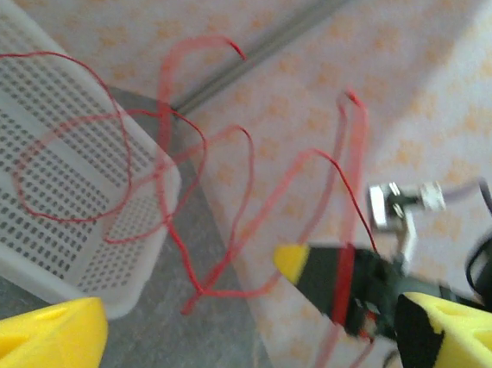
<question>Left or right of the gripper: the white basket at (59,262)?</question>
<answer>Left, as far as I can tell.</answer>
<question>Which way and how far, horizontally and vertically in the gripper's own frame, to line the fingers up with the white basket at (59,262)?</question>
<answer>Move the gripper 9.4 inches left and 7.6 inches down.</answer>
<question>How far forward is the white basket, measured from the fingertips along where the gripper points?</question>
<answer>Still 10.2 inches.</answer>
